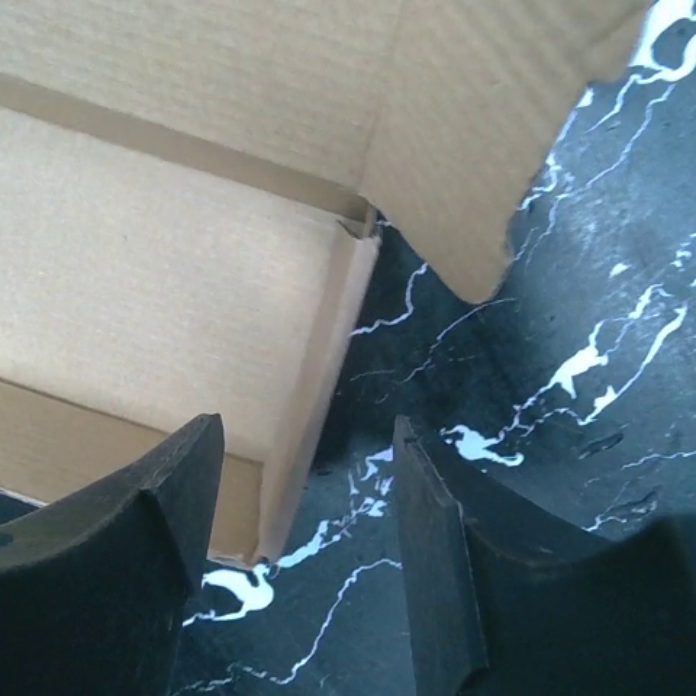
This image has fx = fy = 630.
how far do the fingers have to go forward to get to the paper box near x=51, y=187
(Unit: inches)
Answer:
The forward offset of the paper box near x=51, y=187 from the gripper's fingertips along the gripper's pointing direction is 3in.
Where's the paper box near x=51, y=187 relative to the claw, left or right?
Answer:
With respect to the fingers, the paper box near x=51, y=187 is located on the left.
